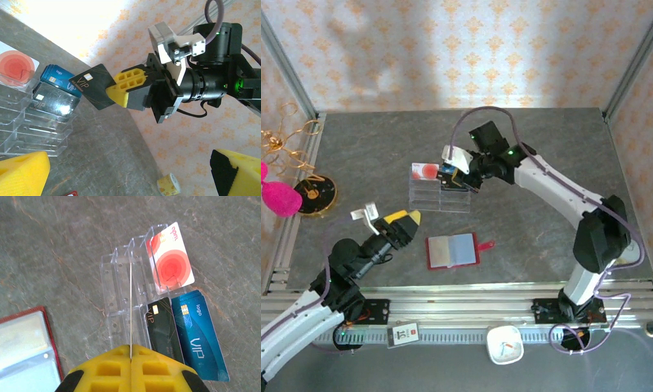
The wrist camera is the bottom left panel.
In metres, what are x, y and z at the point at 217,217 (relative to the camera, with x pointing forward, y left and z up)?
(0.360, -0.195, 0.171)

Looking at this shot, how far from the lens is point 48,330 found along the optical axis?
10.09 inches

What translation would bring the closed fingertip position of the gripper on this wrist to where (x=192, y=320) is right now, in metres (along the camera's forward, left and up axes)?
(0.084, -0.067, 0.003)

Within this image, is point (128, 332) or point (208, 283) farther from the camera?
point (208, 283)

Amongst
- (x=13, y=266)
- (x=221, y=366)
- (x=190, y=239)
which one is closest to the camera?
(x=221, y=366)

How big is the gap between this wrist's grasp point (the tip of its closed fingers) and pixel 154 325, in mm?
120

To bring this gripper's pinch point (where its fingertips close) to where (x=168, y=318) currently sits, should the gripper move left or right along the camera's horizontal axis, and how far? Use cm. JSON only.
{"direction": "right", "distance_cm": 4.3}

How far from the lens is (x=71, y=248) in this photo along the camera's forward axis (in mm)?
302

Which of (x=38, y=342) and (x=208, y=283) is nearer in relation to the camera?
(x=38, y=342)

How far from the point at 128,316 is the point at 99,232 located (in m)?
0.177

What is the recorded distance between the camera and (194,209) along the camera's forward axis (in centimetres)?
36.0

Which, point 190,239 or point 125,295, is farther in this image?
point 190,239

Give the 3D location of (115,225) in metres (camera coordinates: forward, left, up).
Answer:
(0.326, 0.033, 0.137)

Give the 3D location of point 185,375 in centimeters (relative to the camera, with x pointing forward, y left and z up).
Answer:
(6.0, -2.0, -3.1)

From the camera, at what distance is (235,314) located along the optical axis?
300 millimetres

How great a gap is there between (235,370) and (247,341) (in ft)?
0.194

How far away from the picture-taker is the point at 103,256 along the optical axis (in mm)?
304

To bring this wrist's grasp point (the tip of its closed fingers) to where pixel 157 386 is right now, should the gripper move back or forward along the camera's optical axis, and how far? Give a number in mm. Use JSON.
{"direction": "back", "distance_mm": 34}

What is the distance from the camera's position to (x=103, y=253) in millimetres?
306

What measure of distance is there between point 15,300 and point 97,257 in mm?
156

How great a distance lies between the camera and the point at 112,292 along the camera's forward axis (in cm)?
28.7

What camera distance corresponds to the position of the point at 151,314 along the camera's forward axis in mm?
214

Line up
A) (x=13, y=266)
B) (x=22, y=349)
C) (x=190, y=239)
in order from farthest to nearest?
(x=190, y=239) → (x=13, y=266) → (x=22, y=349)

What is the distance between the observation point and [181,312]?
0.619ft

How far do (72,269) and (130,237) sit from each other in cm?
12.8
